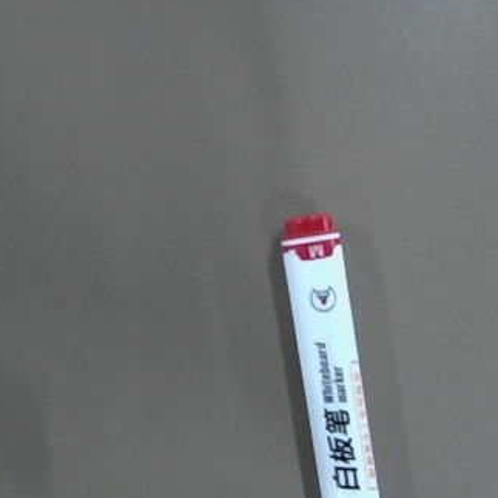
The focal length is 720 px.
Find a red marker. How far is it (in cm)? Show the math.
Position in the image: (312, 241)
Edge pixels: (311, 422), (366, 414)
Size in the image = √((366 − 311)² + (422 − 414)²) = 56 px
Physical size ≈ 1.4 cm
Depth = focal length × physical size ÷ size in the image = 720 × 1.4 ÷ 56 = 18.0 cm
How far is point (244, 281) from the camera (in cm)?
19.5
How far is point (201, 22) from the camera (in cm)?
19.5
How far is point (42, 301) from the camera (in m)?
0.192
